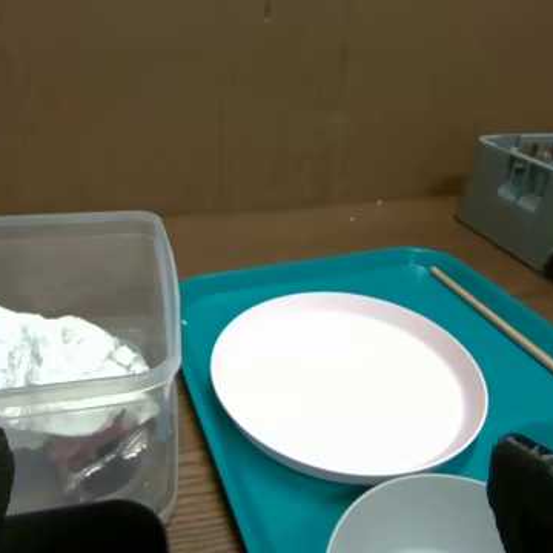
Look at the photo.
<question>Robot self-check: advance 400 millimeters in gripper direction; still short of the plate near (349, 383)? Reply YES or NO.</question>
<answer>NO</answer>
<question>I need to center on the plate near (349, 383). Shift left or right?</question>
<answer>right</answer>
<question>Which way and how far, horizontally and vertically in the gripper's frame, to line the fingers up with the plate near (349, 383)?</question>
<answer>right by 69 millimeters and down by 153 millimeters</answer>
